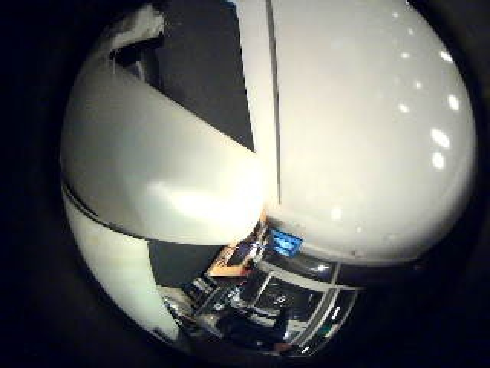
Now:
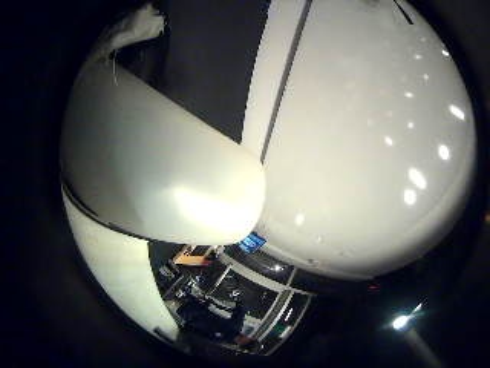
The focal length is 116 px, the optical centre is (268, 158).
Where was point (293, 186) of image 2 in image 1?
[317, 173]
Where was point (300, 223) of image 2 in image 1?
[337, 216]
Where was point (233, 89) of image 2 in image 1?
[230, 91]
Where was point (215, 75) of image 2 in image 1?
[209, 82]
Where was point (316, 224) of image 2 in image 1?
[351, 211]
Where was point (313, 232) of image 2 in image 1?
[350, 220]
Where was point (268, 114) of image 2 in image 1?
[271, 105]
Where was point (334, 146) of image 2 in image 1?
[346, 117]
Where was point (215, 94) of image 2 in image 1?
[214, 98]
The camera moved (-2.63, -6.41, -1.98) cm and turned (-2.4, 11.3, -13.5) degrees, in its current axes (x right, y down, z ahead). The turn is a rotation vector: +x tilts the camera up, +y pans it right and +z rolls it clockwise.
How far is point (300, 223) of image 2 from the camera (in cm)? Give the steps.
Same point in image 1: (337, 216)
Lens distortion: too large to triangulate
Depth ~ 87.3 cm
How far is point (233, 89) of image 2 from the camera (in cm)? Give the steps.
Same point in image 1: (230, 91)
Lens distortion: too large to triangulate
Depth ~ 39.8 cm
